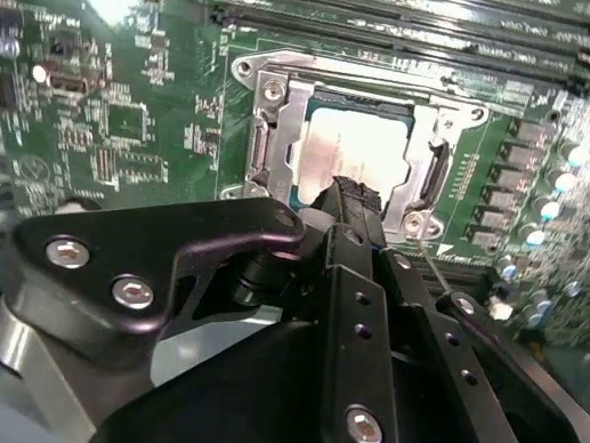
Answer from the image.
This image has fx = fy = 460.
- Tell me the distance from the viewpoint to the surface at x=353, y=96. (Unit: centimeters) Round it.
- 17 centimeters
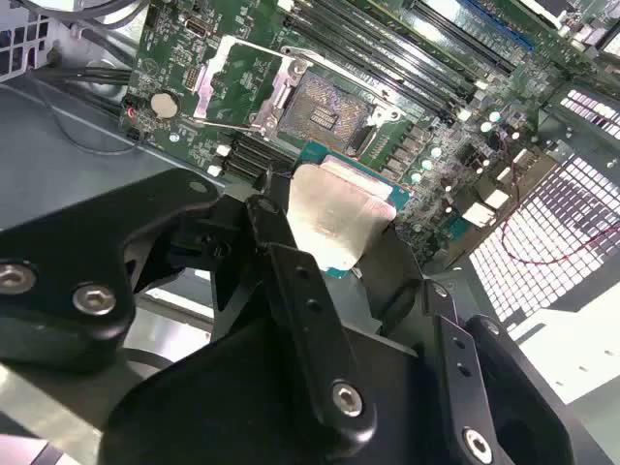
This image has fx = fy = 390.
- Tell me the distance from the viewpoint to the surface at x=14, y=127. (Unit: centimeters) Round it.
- 26 centimeters
